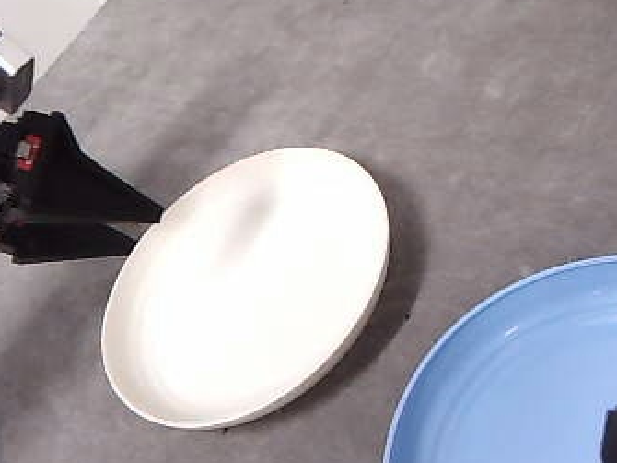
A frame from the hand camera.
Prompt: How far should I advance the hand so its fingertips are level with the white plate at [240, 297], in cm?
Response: 36.1 centimetres

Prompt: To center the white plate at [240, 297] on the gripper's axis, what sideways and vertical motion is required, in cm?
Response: 3.6 centimetres to the left, then 15.0 centimetres down

